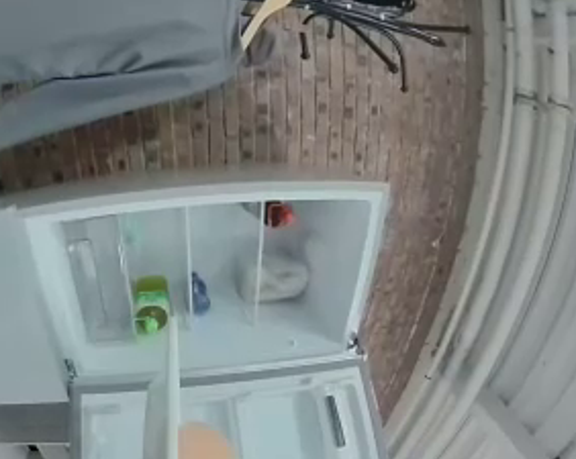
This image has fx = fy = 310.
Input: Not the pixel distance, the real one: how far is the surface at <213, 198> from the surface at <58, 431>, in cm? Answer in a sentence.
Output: Measured point to point, the surface at <213, 198> and the surface at <58, 431> are 107.4cm apart.
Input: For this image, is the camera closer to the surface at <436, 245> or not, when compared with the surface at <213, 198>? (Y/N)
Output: N
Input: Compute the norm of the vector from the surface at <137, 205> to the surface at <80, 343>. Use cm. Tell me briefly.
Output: Straight-line distance, the surface at <137, 205> to the surface at <80, 343>: 42.5cm.
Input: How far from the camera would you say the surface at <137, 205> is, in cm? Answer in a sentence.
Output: From the look of it, the surface at <137, 205> is 58.1cm from the camera.
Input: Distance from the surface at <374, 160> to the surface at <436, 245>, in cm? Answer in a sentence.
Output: Going straight from the surface at <436, 245> to the surface at <374, 160> covers 60.4cm.
